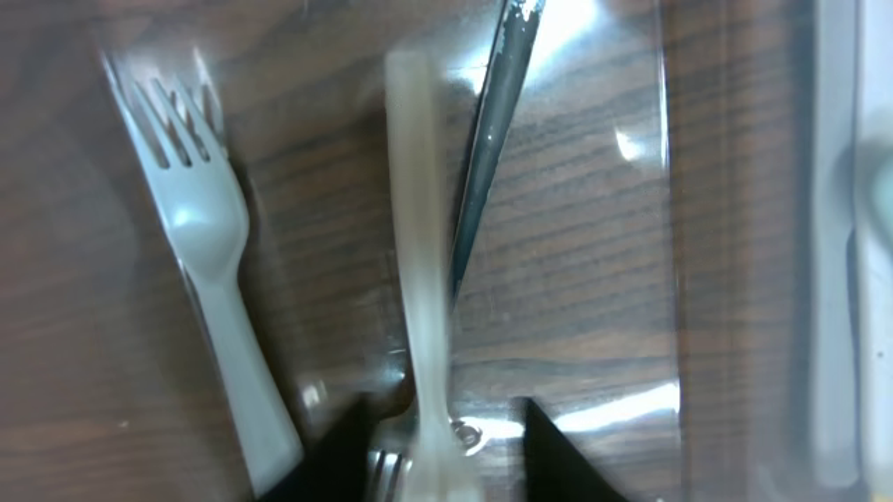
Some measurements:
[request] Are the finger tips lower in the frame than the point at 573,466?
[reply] No.
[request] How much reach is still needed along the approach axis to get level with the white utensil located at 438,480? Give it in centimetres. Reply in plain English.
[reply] Only counting the approach direction, the white utensil located at 438,480 is forward of the fingertip plane by 4.2 centimetres.
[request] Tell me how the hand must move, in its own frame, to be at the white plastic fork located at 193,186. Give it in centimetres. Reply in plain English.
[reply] For the jaws to reach the white plastic fork located at 193,186, they need to travel 7.9 centimetres to the left, 2.9 centimetres up and 6.5 centimetres forward.
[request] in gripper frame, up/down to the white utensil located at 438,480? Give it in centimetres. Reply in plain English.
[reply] The up/down move of the end effector in its own frame that lines it up with the white utensil located at 438,480 is 7.8 centimetres down.
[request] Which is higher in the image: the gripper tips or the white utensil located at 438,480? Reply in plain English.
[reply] The gripper tips are higher in the image.
